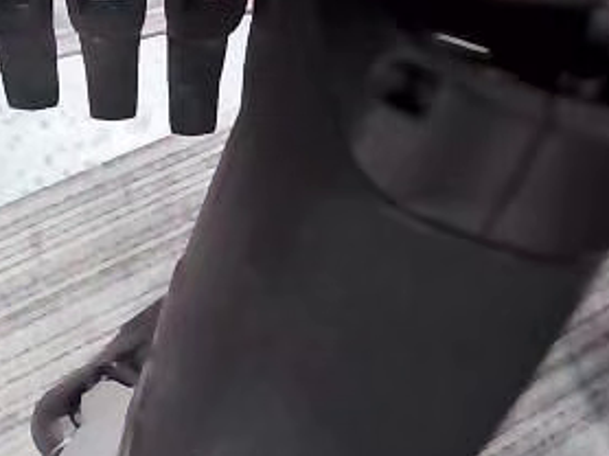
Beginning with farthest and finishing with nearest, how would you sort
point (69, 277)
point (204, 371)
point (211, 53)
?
point (69, 277) > point (211, 53) > point (204, 371)

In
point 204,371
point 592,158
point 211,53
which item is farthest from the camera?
point 211,53

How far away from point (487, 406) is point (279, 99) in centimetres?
3.6

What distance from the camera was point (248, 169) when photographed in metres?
0.070

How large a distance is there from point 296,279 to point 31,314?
20.30 inches

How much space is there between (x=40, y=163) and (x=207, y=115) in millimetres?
438

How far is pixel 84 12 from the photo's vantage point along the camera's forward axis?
0.105 metres

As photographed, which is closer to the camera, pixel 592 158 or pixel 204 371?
pixel 592 158

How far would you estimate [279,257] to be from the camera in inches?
2.72

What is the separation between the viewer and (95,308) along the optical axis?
54.7 centimetres

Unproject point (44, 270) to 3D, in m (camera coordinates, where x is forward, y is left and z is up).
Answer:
(0.535, 0.219, -0.037)

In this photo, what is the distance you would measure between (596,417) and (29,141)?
59.4 centimetres

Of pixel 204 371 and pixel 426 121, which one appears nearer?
pixel 426 121

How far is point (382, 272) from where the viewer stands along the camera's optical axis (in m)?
0.065

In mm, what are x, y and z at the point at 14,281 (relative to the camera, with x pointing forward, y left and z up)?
(525, 242, -46)

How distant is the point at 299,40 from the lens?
0.064 meters

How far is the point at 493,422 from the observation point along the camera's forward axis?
7.3 centimetres

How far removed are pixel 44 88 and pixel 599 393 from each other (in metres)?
0.698

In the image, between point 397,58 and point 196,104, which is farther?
point 196,104

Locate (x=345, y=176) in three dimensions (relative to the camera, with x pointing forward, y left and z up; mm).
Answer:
(62, -4, 5)

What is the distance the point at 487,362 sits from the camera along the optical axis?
0.066m

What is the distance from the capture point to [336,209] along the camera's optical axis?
0.063 m

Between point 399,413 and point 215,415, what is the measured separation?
0.071 ft
